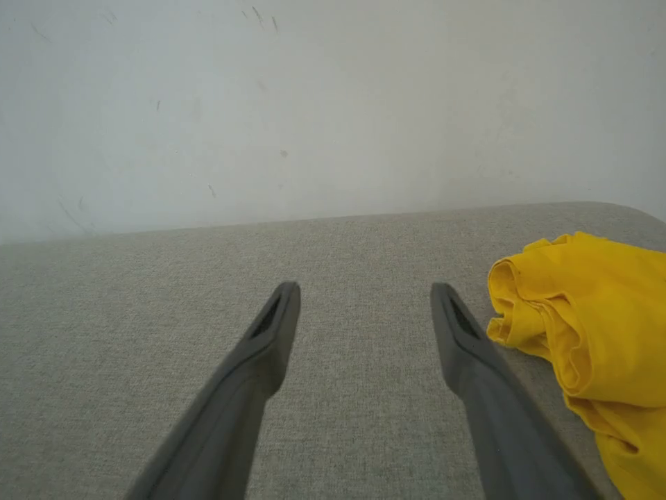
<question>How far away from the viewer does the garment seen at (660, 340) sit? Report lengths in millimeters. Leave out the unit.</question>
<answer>152</answer>
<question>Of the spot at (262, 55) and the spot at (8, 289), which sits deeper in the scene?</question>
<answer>spot at (262, 55)</answer>
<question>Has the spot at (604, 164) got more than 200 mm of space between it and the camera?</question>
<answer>yes</answer>
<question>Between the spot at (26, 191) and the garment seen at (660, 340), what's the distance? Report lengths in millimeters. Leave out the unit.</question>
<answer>790</answer>
